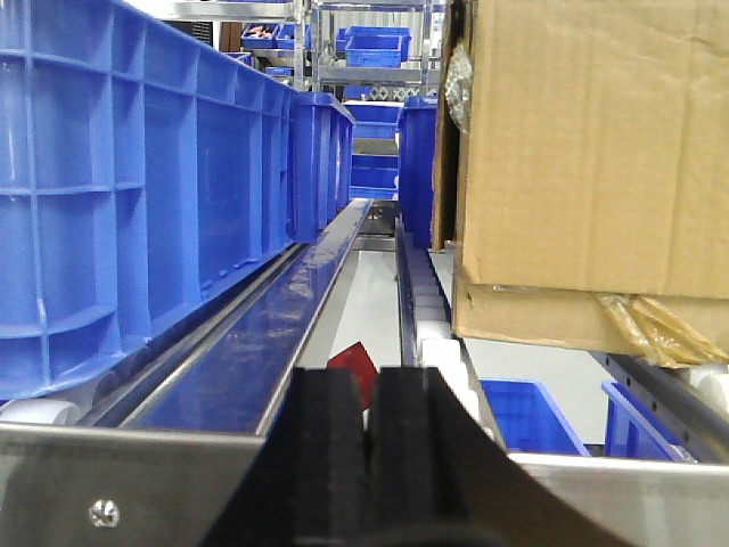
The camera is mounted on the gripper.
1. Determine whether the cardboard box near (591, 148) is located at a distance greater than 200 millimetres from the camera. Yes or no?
yes
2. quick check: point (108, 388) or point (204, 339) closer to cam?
Closer: point (108, 388)
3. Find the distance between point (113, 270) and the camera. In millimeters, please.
About 252 millimetres.
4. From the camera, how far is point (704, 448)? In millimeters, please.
It's roughly 275 millimetres from the lens.
